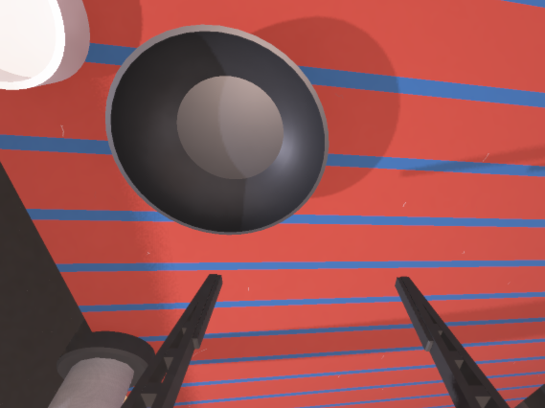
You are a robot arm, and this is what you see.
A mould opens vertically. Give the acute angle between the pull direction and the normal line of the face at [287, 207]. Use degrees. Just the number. 78
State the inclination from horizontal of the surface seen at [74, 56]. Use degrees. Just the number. 90
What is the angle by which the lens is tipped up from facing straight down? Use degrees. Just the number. 32
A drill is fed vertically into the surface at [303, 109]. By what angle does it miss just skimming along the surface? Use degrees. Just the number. 34
